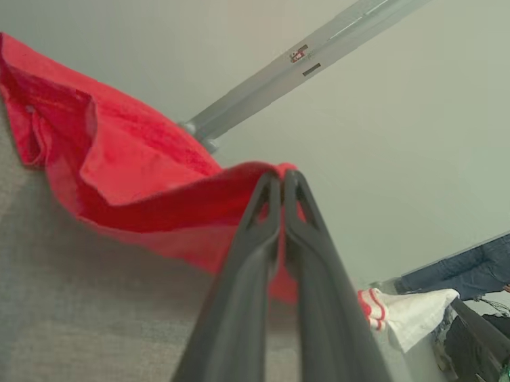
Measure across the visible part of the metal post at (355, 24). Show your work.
Physical span: about 6.5 cm
Endpoints: (345, 9), (366, 40)
Apparent span = sqrt((366 - 345)^2 + (40 - 9)^2) = 37 px
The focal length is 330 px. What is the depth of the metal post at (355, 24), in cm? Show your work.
Depth = focal length * physical span / apparent span = 330 * 6.5 / 37 = 58.0 cm
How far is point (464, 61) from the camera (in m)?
0.65
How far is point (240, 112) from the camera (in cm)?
64.6
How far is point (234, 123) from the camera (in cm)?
66.6
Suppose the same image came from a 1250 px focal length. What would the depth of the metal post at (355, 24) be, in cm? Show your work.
Depth = focal length * physical span / apparent span = 1250 * 6.5 / 37 = 219.6 cm
